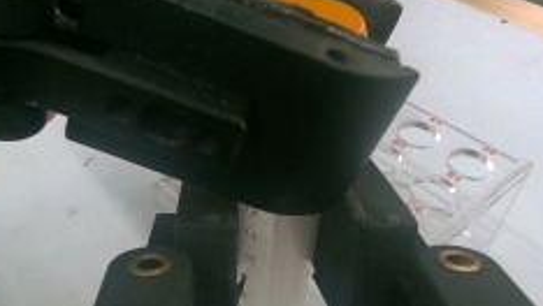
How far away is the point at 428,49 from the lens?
0.407 metres

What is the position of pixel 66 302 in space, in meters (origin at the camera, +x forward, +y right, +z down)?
(0.216, -0.093, 0.067)

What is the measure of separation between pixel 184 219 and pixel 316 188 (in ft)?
0.070

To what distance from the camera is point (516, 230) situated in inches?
10.44

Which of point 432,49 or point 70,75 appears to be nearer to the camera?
point 70,75

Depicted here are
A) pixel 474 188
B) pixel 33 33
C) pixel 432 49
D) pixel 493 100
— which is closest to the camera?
pixel 33 33

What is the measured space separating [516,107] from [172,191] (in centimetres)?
23.6

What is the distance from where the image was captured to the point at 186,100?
56 millimetres

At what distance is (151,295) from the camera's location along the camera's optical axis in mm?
63

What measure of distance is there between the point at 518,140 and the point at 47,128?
29.4 cm

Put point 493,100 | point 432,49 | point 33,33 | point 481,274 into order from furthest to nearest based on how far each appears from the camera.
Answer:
point 432,49 > point 493,100 > point 481,274 > point 33,33

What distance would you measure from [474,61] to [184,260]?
0.375 metres

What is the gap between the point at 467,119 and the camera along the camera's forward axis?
339 mm

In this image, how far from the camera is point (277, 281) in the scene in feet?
0.300

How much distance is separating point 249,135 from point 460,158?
156 mm

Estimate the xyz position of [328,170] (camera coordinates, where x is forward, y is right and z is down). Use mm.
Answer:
(64, 7, 2)

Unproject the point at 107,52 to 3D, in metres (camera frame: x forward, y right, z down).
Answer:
(0.057, -0.019, -0.011)

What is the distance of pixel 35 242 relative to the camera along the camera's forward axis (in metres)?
0.241

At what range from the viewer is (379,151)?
0.198 metres

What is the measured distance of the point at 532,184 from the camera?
0.293 m

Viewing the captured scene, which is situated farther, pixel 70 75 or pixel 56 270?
pixel 56 270

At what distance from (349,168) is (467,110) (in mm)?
307

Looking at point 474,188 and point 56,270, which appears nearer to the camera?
point 474,188
